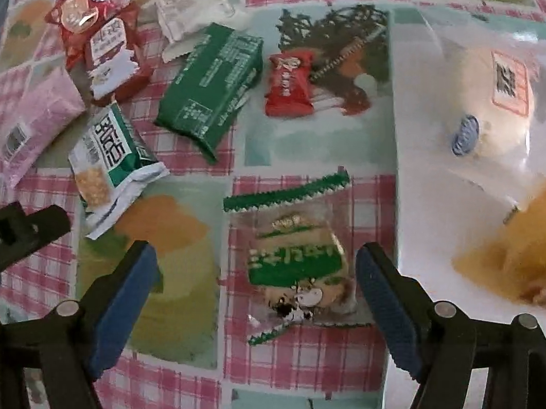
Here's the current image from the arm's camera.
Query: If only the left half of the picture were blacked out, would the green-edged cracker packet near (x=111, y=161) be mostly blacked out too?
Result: Yes.
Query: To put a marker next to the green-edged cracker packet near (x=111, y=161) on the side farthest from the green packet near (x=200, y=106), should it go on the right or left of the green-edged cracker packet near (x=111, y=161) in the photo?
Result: Left.
